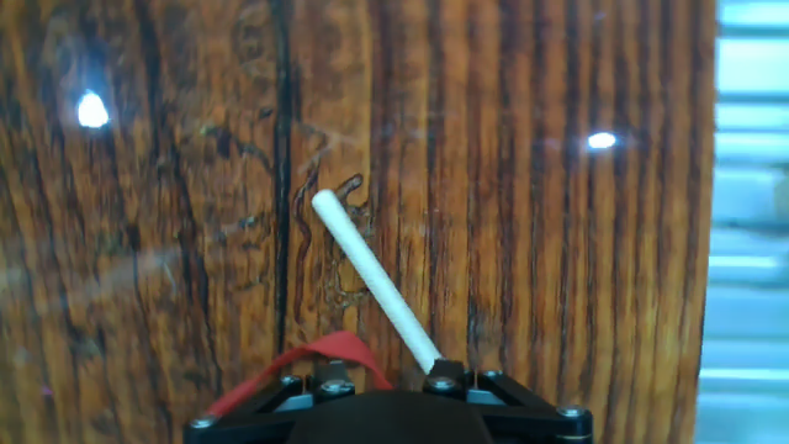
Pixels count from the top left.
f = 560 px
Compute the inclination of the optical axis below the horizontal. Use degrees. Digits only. 78
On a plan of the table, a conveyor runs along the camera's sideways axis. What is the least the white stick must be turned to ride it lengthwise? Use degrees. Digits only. 58
